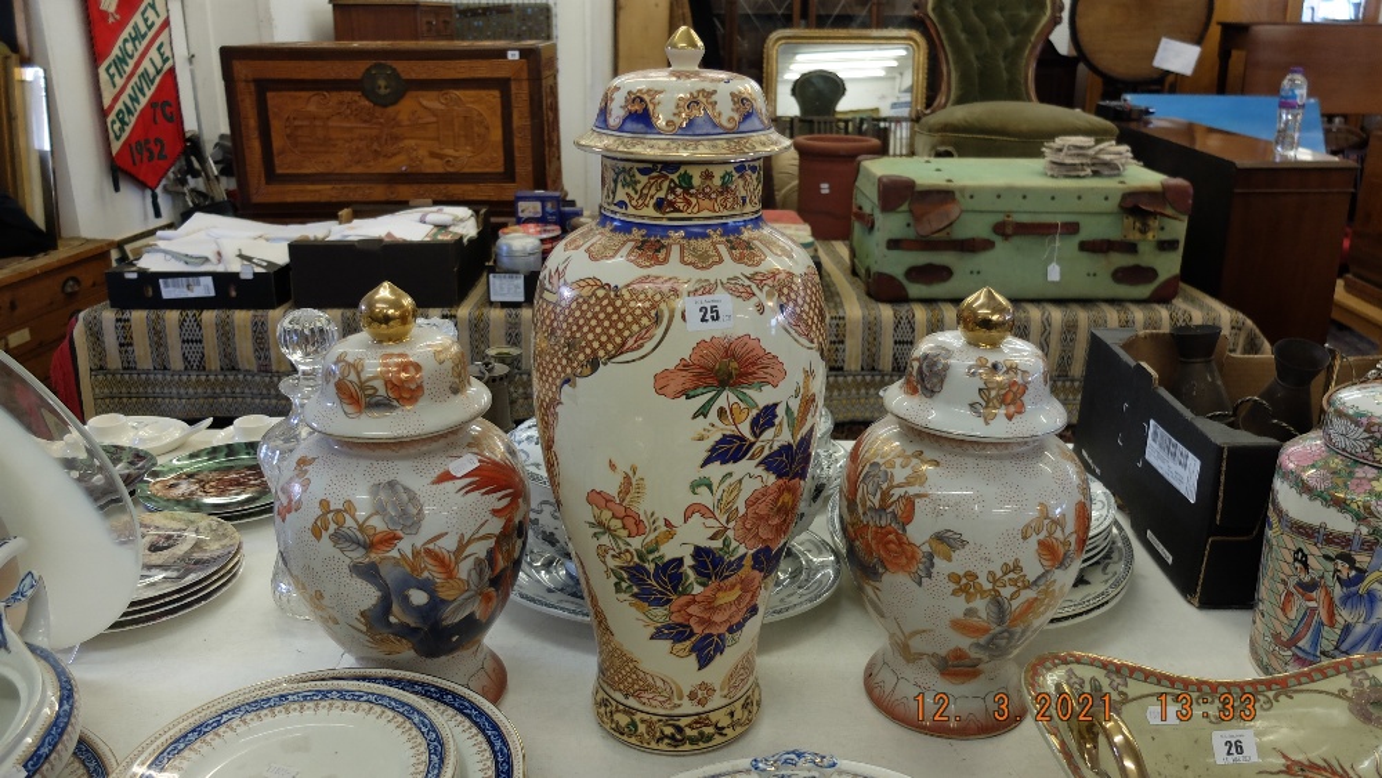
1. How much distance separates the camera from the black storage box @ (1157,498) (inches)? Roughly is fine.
64 in
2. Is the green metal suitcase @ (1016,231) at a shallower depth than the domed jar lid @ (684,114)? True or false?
false
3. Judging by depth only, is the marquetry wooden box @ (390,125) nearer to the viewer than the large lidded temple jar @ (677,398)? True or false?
false
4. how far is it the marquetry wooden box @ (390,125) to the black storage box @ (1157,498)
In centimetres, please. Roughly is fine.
209 cm
